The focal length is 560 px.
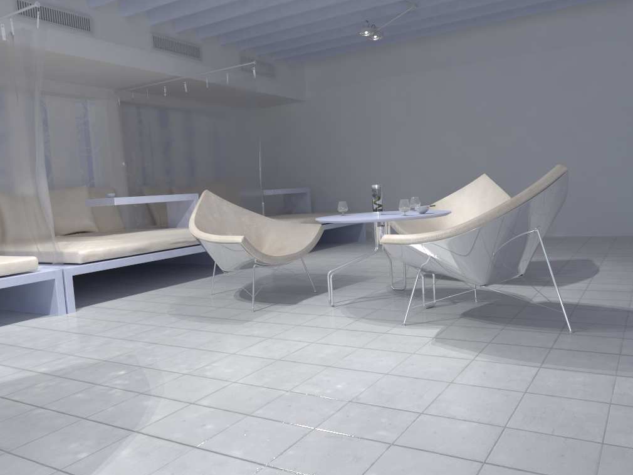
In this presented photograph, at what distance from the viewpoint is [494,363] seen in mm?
2154

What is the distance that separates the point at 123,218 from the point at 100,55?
2.04 meters

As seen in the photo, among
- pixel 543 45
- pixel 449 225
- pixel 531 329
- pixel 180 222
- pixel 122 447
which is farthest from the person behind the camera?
pixel 543 45

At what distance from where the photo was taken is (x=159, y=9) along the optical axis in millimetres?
5464

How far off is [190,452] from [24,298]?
9.08 ft

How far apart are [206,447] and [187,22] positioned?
5.14 meters

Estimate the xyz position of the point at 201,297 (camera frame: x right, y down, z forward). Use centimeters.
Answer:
(-82, 43, 395)

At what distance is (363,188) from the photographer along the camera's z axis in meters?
7.73

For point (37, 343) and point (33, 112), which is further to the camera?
point (33, 112)

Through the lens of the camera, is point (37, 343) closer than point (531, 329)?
No

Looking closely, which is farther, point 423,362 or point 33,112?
point 33,112

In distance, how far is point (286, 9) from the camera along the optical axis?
552 cm

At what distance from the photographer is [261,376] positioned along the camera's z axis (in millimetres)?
2165

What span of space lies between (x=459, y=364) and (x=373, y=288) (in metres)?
1.73

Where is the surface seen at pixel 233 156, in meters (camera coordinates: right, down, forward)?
(-0.84, -0.82, 5.60)

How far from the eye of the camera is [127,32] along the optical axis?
5.33 meters

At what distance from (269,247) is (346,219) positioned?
1.00 m

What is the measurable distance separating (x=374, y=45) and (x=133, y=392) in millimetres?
5887

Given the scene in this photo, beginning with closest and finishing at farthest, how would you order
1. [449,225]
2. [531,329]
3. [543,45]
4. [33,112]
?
[531,329]
[33,112]
[449,225]
[543,45]

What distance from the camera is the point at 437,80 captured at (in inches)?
277

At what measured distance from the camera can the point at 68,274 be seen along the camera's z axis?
143 inches

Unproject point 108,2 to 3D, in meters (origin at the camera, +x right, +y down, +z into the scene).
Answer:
(-1.93, -2.18, 5.15)

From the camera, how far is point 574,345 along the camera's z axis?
2.31m
